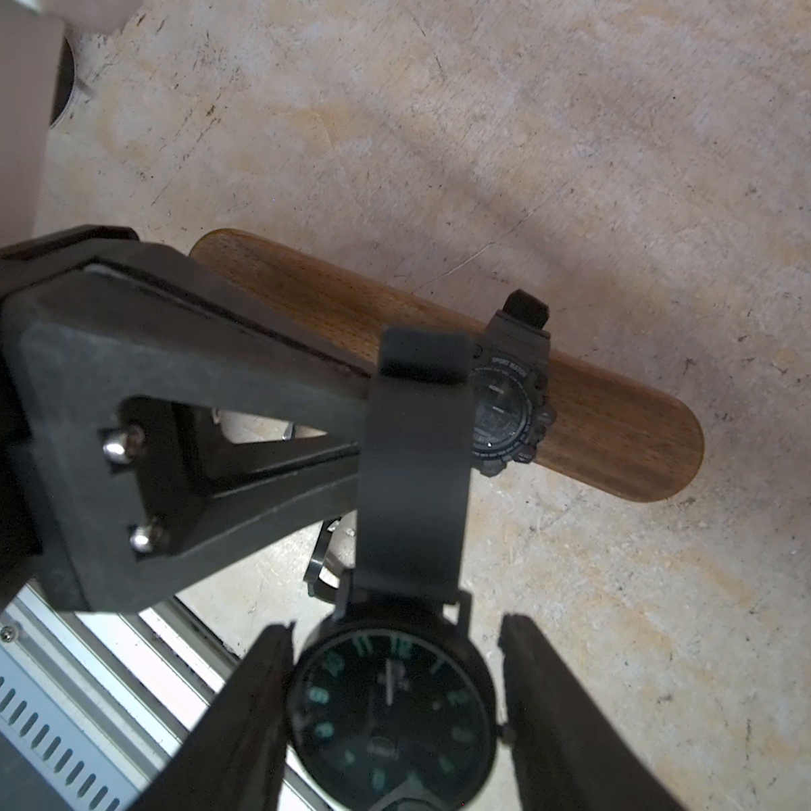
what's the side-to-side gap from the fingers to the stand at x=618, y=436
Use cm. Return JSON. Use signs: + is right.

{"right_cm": 9.9}

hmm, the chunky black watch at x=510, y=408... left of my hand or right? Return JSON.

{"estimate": "right"}

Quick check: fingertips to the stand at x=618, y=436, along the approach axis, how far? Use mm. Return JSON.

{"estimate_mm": 113}

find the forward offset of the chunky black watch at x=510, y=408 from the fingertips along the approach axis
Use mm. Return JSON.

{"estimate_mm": 107}

